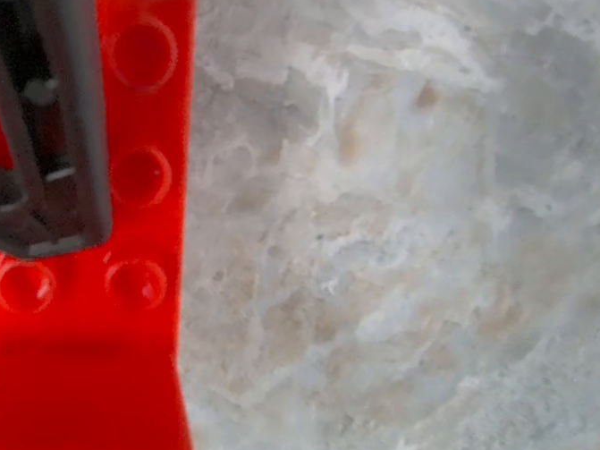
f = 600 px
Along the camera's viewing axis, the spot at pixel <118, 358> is 8.8 cm out.
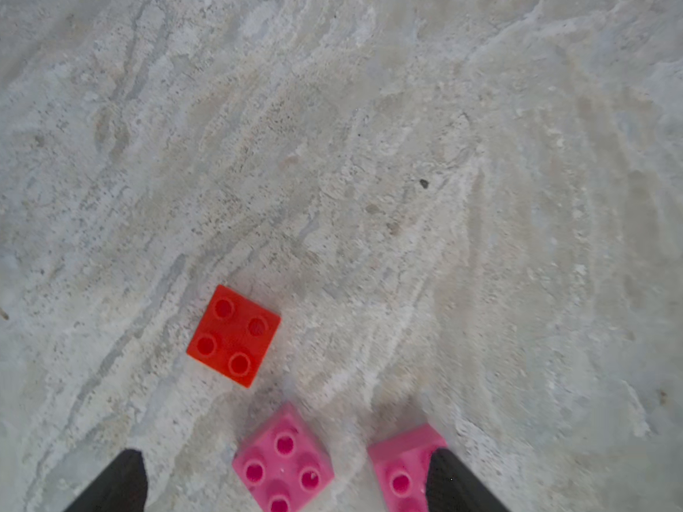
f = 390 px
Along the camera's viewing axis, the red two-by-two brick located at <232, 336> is 16.2 cm out.
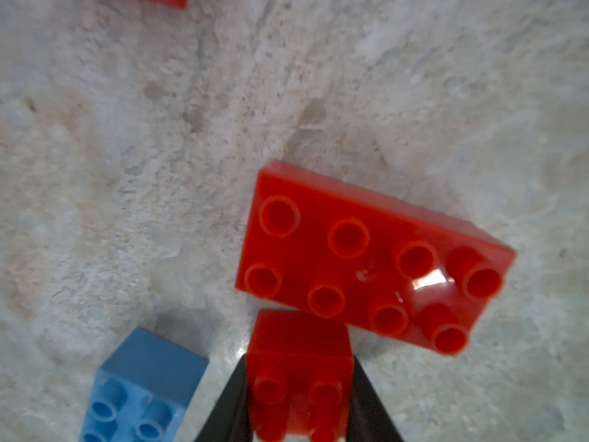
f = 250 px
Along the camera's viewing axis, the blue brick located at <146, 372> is 9.1 cm out.
